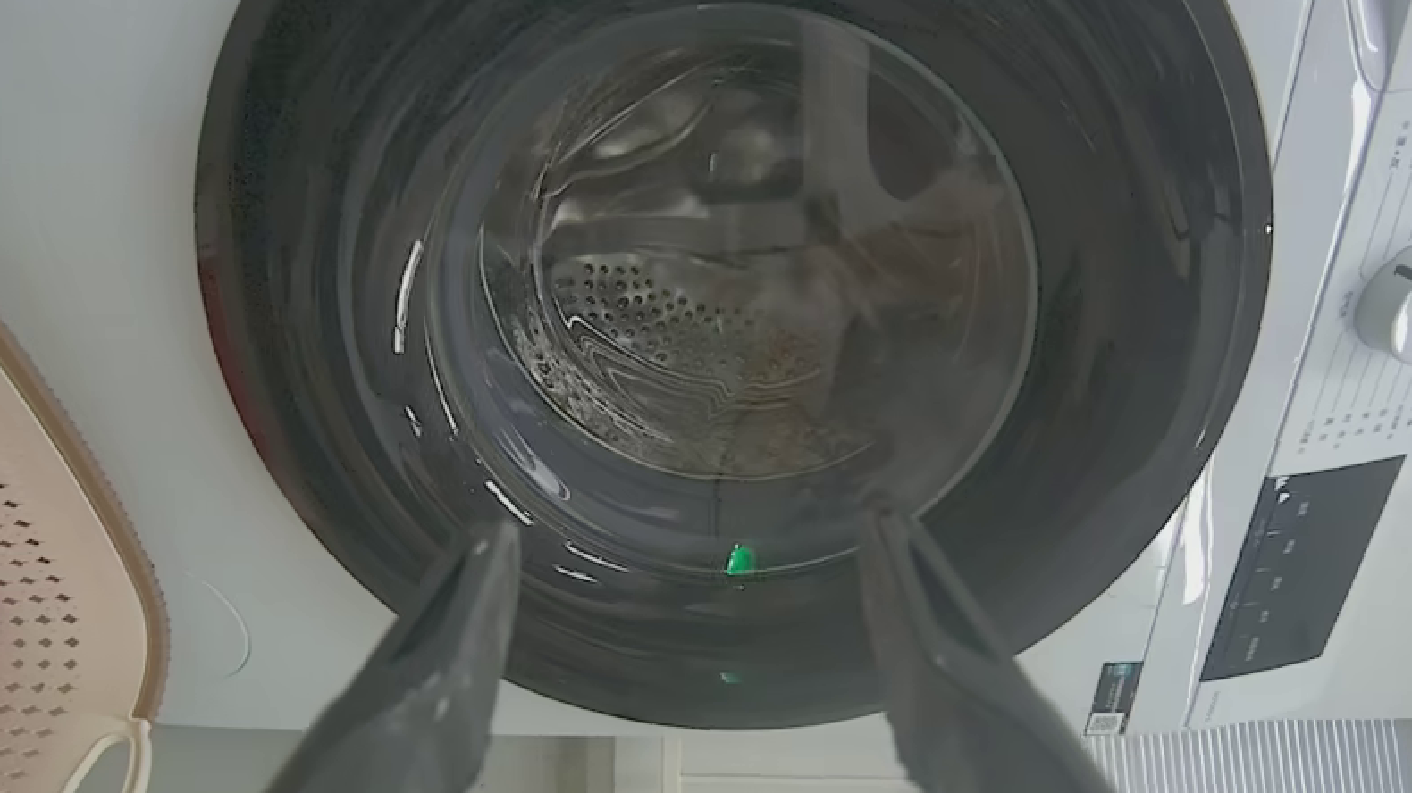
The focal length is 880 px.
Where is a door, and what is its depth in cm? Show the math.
Pixel: (1173, 283)
Endpoints: (204, 299), (1262, 299)
Size in pixels = 1262 - 204 = 1058 px
True size ≈ 49.5 cm
Distance from the camera = focal length · true size / size in pixels = 880 · 49.5 / 1058 = 41.2 cm
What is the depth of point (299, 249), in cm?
41.7
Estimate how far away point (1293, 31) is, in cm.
36.3
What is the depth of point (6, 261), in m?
0.461
